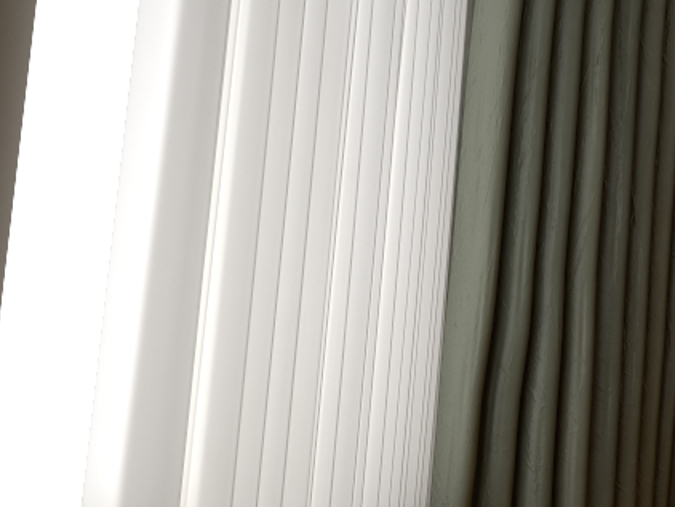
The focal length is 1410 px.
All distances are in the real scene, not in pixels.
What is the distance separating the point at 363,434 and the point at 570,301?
4.38ft

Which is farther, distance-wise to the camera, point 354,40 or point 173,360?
point 354,40

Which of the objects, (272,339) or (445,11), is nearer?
(272,339)

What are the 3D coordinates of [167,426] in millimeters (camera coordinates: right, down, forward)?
(-132, 136, 1135)

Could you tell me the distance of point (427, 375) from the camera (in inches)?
112

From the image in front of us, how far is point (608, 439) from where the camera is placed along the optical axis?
3.32 m

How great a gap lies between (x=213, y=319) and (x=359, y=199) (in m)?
0.72

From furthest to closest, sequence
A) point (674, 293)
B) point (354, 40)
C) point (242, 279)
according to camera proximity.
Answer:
1. point (674, 293)
2. point (354, 40)
3. point (242, 279)

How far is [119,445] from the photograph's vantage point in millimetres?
1103

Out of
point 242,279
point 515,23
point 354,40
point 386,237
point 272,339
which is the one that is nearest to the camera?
point 242,279

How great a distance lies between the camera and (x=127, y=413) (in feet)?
3.65

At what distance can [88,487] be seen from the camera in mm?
1049

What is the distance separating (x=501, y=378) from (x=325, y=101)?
162cm

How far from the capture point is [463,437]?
312 cm

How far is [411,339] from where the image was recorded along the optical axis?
8.28 feet

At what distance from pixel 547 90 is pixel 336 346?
1.54 meters

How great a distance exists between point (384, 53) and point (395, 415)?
2.24 feet

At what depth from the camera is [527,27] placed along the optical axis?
325 cm

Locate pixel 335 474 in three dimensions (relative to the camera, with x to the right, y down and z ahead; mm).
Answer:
(-2, 304, 1963)

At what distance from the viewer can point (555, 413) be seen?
3.23m

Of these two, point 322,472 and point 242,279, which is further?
point 322,472

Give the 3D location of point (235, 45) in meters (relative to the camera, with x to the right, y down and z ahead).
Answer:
(-0.09, -0.19, 1.30)

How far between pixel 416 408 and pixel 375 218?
0.81 metres
